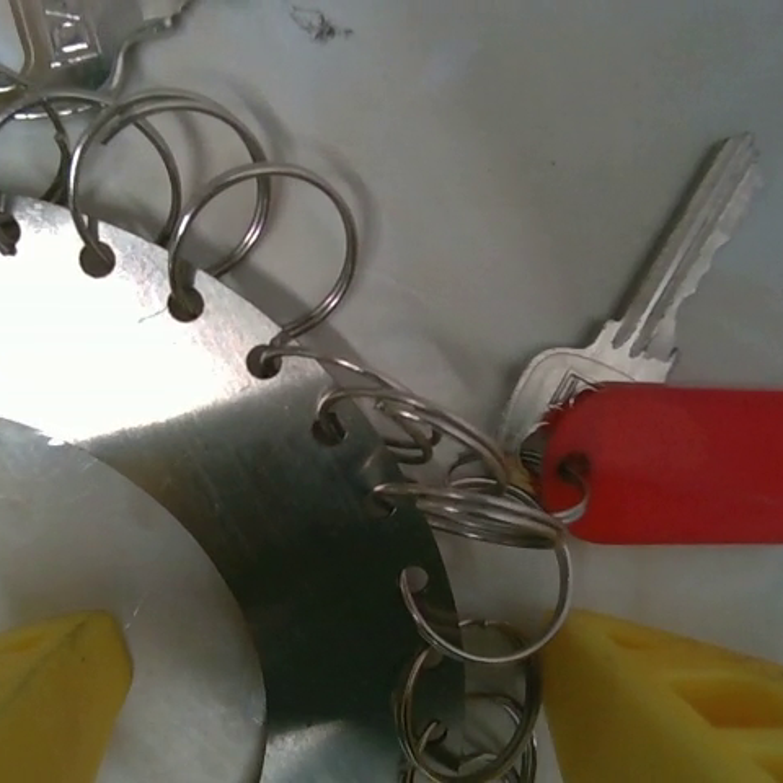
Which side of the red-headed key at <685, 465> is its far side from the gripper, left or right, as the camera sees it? Right
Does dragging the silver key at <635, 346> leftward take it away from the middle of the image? No
